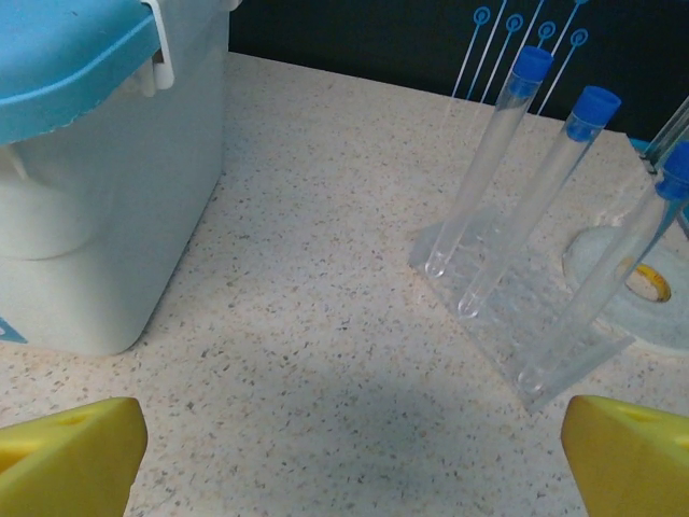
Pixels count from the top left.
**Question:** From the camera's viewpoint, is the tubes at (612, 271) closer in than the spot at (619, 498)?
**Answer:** no

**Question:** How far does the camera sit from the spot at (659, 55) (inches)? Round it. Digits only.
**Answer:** 18

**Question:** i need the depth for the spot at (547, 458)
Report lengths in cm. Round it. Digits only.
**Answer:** 24

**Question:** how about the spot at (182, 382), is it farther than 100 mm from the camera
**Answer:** yes

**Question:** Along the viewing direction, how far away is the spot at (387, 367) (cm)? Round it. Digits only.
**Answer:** 26

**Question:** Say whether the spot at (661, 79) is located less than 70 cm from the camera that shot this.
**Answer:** yes

